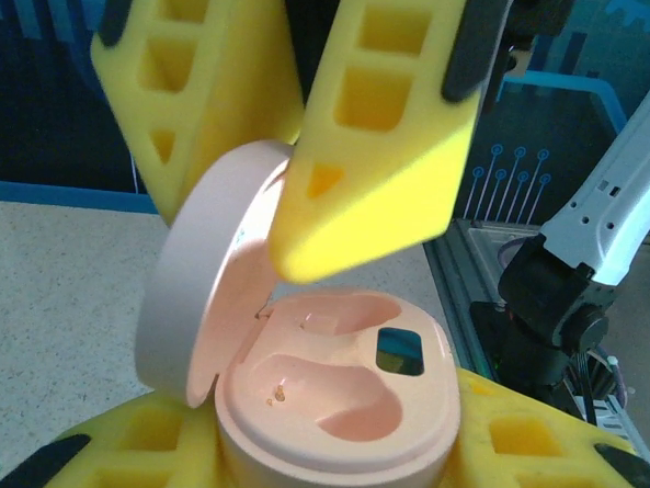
Is distance camera to pixel (70, 192) smaller than 40 cm? Return a boolean.
False
Is distance camera to pixel (467, 297) smaller than 20 cm? Return a boolean.
False
Is distance camera to pixel (519, 434) smaller than 3 cm? Return a boolean.
False
Is distance camera to pixel (95, 145) smaller than 30 cm? Return a boolean.
False
Is distance camera to pixel (445, 364) smaller than 16 cm? Return a boolean.
True
Is distance camera to pixel (549, 140) smaller than 40 cm? Return a boolean.
False
If I'm looking through this camera, how far away is pixel (179, 241), in cm? Tell me briefly.
4.9 cm or so.
Give the 3D distance separating pixel (70, 192) and pixel (95, 145). Give it in cm. Tell me briefly.
9.7 cm or so.
